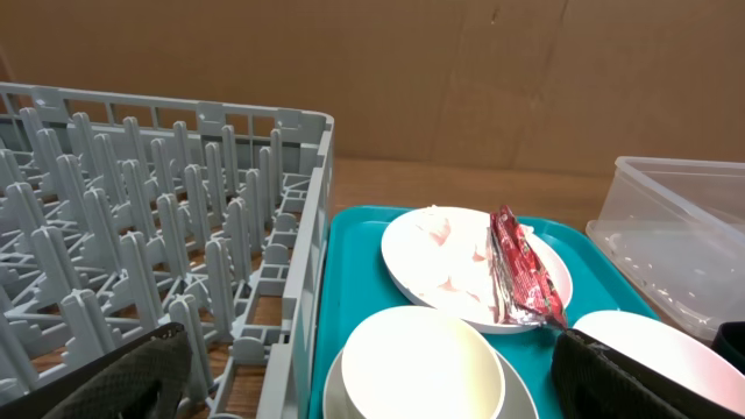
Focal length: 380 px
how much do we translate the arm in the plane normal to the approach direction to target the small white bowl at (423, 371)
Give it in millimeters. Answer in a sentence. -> That's 25 mm right and 78 mm down.
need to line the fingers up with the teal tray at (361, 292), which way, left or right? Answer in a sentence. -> I'd say left.
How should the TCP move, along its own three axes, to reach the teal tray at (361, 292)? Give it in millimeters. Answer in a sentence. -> It's 11 mm left, 147 mm down and 207 mm forward in the gripper's frame.
